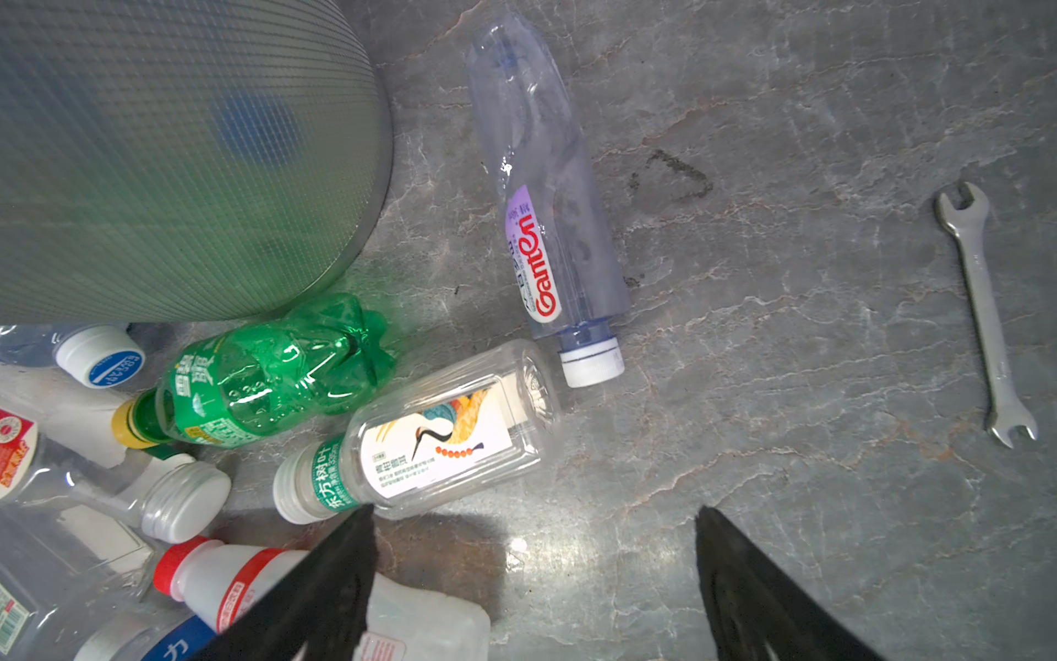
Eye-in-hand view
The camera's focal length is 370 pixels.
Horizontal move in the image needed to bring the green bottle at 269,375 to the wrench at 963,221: right.
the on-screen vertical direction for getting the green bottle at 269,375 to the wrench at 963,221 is up
